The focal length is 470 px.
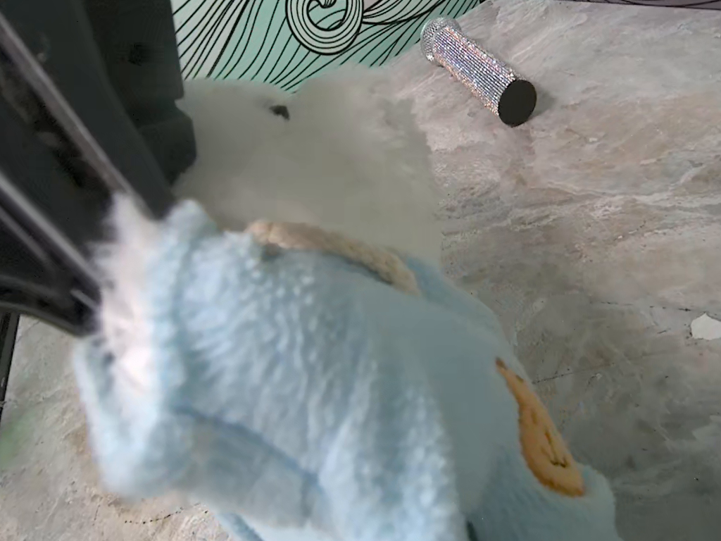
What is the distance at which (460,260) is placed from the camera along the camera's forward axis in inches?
12.71

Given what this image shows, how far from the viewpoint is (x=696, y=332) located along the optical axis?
0.212 metres

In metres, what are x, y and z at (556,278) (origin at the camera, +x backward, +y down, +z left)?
(-0.275, 0.005, -0.121)

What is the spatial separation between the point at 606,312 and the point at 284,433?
9.06 inches

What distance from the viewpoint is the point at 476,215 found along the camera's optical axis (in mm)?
349

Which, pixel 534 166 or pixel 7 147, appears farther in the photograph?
pixel 534 166

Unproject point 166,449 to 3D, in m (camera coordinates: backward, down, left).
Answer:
(-0.064, 0.021, 0.024)

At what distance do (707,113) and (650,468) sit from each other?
0.265 metres

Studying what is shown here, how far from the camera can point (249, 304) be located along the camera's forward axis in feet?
0.210

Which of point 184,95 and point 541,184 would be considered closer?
point 184,95

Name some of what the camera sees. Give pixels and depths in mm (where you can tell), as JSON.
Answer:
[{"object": "pale blue sweater", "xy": [293, 387], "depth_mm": 63}, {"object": "fluffy white bear", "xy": [308, 169]}]

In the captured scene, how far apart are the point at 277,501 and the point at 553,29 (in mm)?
587

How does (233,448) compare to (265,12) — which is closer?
(233,448)

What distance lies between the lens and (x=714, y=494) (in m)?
0.166

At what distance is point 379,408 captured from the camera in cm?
6.4

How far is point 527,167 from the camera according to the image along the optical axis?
1.192ft

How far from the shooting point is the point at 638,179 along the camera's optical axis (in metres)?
0.301
